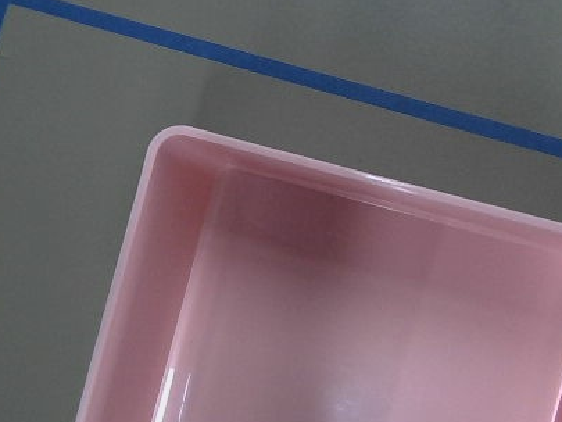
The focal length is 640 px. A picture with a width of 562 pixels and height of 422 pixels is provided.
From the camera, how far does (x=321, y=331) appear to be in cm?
37.8

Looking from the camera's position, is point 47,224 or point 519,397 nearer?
point 519,397

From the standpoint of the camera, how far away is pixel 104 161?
0.39 meters

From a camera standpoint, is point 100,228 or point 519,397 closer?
point 519,397

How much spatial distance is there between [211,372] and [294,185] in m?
0.12

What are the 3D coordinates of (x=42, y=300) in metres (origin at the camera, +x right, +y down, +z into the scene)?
(-0.146, 0.055, 0.398)

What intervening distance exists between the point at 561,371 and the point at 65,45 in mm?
351

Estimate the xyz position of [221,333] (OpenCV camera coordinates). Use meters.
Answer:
(-0.035, 0.073, 0.384)

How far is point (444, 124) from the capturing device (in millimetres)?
371

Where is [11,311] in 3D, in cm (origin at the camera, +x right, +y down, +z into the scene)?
(-16.5, 6.2, 40.1)

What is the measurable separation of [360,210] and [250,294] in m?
0.08

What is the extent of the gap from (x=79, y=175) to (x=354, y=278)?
17.8cm

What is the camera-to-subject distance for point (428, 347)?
1.219 ft

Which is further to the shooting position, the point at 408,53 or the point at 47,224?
the point at 47,224

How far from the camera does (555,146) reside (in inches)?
14.35

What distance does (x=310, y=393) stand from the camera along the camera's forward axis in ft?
1.25

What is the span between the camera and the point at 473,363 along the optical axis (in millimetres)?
369

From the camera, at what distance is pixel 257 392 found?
38.3cm

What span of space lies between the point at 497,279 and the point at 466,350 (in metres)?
0.04

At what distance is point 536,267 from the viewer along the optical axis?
0.36 meters

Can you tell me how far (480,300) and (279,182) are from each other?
0.441 ft
